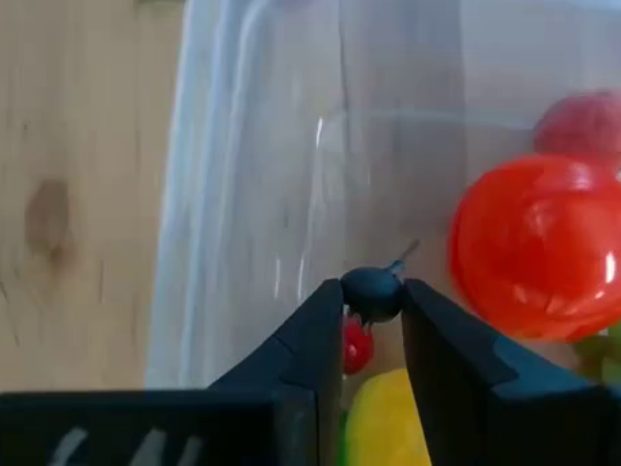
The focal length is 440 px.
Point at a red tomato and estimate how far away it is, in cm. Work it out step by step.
Position in the image: (554, 247)
Edges: (553, 155), (553, 340)
Apparent size = 340 - 155 = 185 px
Physical size ≈ 4.9 cm
Depth = focal length · physical size / apparent size = 440 · 4.9 / 185 = 11.7 cm
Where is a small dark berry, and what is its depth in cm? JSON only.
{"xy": [371, 291], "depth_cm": 10.2}
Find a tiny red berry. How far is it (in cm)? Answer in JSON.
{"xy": [357, 344], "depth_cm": 14.4}
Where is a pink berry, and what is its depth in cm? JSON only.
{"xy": [593, 125], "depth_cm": 12.8}
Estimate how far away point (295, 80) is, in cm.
15.8
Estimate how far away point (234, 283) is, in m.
0.157
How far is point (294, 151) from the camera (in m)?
0.157
